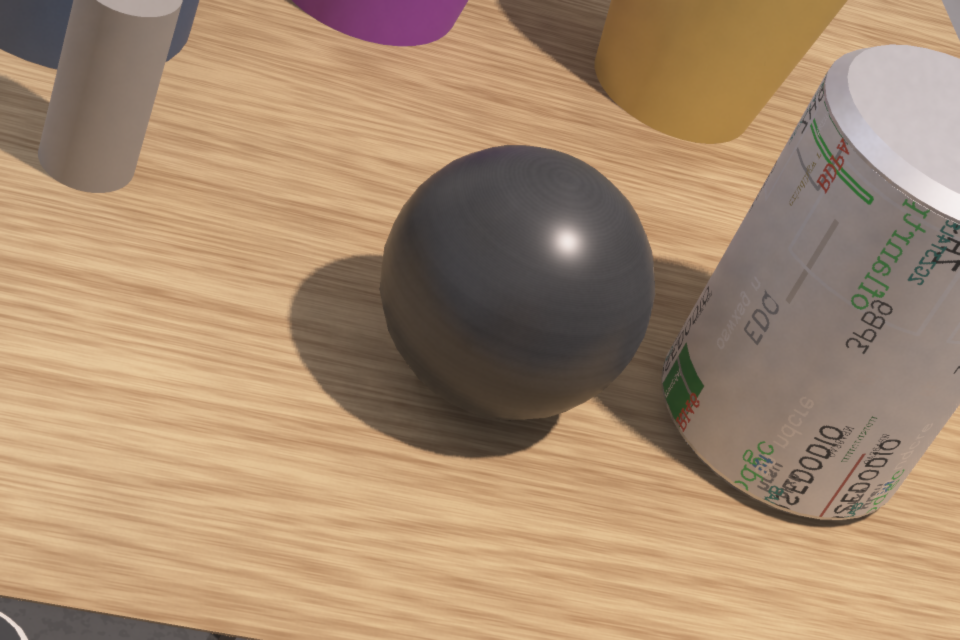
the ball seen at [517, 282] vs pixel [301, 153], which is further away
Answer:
pixel [301, 153]
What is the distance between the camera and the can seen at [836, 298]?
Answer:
44.5 centimetres
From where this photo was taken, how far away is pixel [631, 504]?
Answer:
47.3 centimetres
